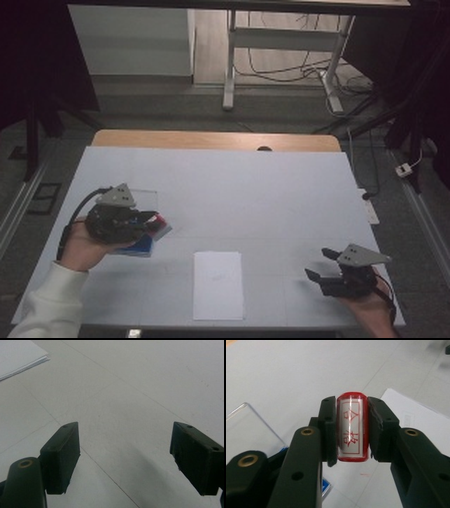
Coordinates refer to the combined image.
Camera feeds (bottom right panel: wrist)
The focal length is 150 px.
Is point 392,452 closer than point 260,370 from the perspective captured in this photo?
Yes

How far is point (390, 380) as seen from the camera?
30.5cm

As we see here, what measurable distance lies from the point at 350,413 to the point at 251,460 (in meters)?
0.064

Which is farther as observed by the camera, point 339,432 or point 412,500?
point 339,432

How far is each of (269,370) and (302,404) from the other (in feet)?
0.355

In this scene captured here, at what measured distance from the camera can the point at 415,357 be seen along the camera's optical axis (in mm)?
344

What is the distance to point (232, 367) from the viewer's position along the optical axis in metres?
0.301

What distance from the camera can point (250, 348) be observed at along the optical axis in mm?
329

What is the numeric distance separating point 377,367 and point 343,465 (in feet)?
0.723

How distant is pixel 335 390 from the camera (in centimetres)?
28.8

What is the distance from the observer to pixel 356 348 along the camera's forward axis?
13.52 inches

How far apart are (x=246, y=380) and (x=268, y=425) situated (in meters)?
0.112

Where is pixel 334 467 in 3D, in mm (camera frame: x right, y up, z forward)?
(-5, -65, 224)

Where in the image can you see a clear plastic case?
[234, 434]

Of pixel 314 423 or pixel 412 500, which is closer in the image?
pixel 412 500

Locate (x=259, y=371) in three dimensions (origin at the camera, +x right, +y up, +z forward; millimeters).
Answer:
(-156, 105, 300)

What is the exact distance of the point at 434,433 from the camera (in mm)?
254

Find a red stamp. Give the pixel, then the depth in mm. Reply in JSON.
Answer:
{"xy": [352, 430], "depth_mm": 101}

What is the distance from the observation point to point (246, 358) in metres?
0.314
